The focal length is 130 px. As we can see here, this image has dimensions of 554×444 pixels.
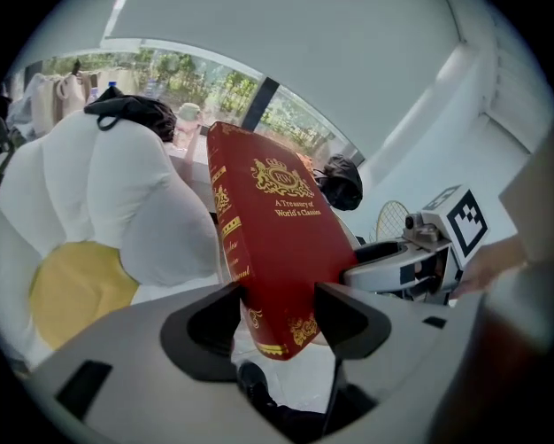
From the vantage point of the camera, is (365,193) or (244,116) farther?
(365,193)

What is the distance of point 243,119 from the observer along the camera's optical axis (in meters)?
0.552

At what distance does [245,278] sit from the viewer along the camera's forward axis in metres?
0.085

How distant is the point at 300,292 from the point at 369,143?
1096 millimetres

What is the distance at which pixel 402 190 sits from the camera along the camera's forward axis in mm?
933

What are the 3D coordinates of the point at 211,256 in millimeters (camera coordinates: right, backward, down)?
(-163, -307, 86)

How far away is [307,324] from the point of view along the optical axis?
0.282ft

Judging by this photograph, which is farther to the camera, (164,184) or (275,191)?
(164,184)

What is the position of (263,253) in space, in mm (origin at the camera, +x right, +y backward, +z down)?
(-10, -94, 23)

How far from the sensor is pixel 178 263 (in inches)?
11.21

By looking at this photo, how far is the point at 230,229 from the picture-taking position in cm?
9.7

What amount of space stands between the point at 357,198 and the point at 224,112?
104.1 cm

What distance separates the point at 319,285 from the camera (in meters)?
0.082

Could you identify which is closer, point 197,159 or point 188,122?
point 188,122

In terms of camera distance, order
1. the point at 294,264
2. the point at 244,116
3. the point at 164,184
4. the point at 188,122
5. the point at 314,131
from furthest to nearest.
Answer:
the point at 314,131 > the point at 244,116 > the point at 188,122 > the point at 164,184 > the point at 294,264

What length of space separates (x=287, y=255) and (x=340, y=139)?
1220 millimetres

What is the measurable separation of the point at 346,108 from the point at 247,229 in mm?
868

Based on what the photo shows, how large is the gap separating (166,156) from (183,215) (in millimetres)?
162

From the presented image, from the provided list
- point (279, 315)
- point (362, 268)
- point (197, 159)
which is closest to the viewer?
point (279, 315)

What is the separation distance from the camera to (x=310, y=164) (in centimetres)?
73.3

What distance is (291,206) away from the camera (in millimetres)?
120

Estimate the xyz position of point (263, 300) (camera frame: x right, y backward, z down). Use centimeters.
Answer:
(-0.9, -7.9, 5.1)

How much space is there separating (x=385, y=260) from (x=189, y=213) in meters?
0.370
